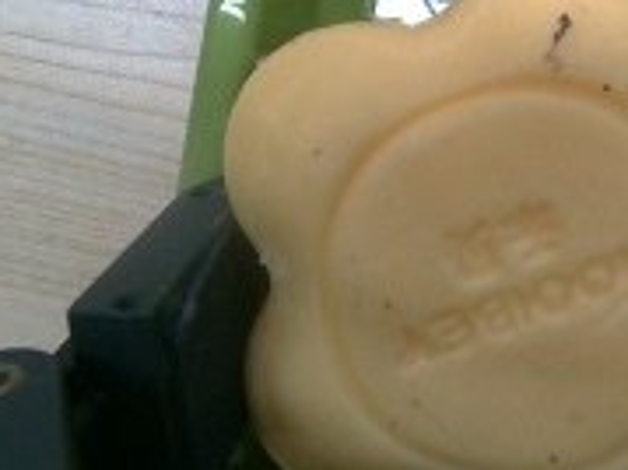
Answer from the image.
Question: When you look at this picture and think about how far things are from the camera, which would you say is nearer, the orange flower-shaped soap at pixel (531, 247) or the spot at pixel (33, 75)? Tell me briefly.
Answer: The orange flower-shaped soap at pixel (531, 247), it seems.

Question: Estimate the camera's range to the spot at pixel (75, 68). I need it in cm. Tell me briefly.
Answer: Around 13.9 centimetres.

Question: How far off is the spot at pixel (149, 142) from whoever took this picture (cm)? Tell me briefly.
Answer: I'd say 13.8 centimetres.

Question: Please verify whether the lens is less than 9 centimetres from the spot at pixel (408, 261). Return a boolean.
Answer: true

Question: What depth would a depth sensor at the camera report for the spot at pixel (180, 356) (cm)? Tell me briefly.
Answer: Roughly 7.1 centimetres.

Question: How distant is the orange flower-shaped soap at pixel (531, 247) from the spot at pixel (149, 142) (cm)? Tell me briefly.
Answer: 8.8 centimetres

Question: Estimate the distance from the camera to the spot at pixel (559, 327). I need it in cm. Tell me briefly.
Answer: I'd estimate 6.6 centimetres.

